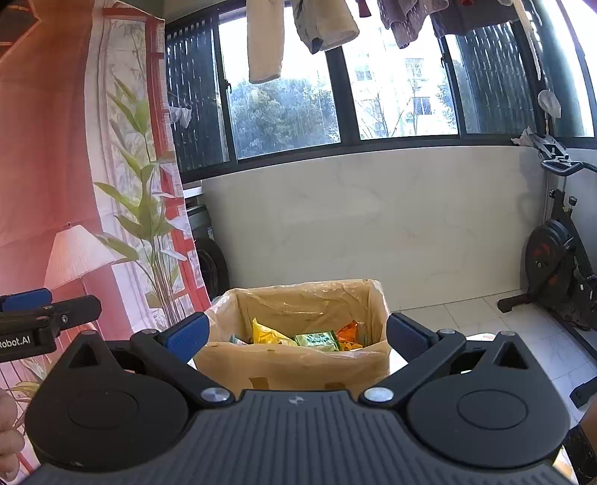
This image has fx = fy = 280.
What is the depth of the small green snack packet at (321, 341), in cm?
45.8
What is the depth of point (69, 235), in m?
0.489
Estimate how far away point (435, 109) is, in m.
1.413
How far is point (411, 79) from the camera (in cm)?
138.2
